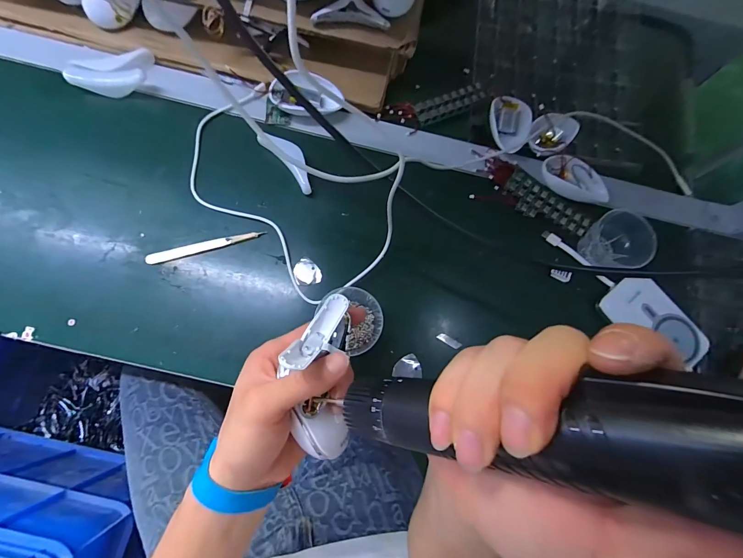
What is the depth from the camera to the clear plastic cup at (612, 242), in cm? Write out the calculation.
Edge pixels: (577, 243), (657, 242)
True size across the view ≈ 9.0 cm
Size in pixels = √((657 − 577)² + (243 − 242)²) = 80 px
Focal length ≈ 340 px
Distance = focal length × true size / size in pixels = 340 × 9.0 / 80 = 38.2 cm
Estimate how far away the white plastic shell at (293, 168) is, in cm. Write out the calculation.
Edge pixels: (271, 134), (309, 194)
True size across the view ≈ 8.2 cm
Size in pixels = √((309 − 271)² + (194 − 134)²) = 71 px
Distance = focal length × true size / size in pixels = 340 × 8.2 / 71 = 39.3 cm
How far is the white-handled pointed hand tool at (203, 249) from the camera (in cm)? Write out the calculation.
Edge pixels: (144, 261), (263, 232)
True size across the view ≈ 13.4 cm
Size in pixels = √((263 − 144)² + (261 − 232)²) = 122 px
Distance = focal length × true size / size in pixels = 340 × 13.4 / 122 = 37.3 cm
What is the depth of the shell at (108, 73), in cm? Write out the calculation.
Edge pixels: (63, 78), (154, 62)
True size across the view ≈ 10.6 cm
Size in pixels = √((154 − 63)² + (78 − 62)²) = 92 px
Distance = focal length × true size / size in pixels = 340 × 10.6 / 92 = 39.2 cm
